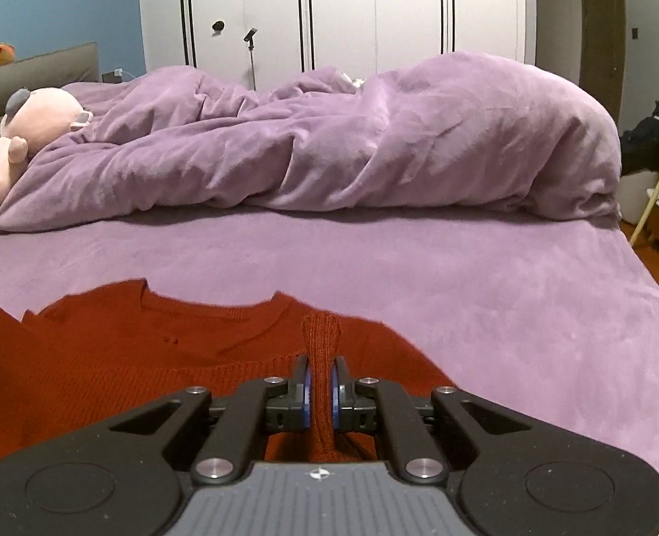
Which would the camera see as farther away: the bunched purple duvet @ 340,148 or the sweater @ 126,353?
bunched purple duvet

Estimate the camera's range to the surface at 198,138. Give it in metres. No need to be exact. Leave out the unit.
0.54

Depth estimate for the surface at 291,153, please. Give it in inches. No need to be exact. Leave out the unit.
20

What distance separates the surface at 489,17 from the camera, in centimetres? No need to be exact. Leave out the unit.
144

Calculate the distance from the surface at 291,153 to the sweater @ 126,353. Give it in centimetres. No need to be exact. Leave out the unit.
35

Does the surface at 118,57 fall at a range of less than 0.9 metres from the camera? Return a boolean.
False

